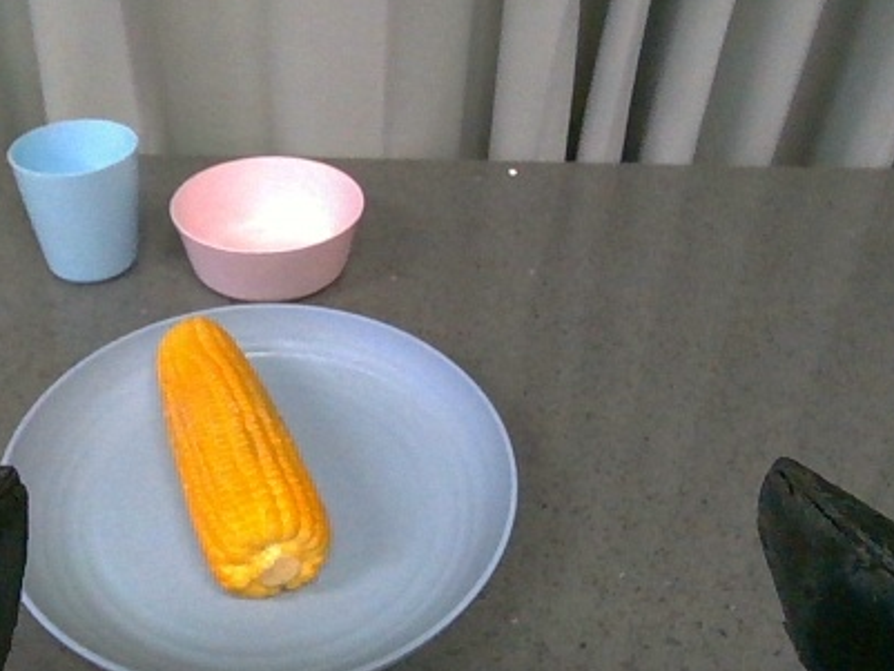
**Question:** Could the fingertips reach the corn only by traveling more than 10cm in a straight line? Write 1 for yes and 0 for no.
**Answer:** 1

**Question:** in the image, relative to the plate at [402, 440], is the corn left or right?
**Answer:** Left

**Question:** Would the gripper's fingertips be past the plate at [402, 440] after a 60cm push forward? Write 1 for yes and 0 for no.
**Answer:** 1

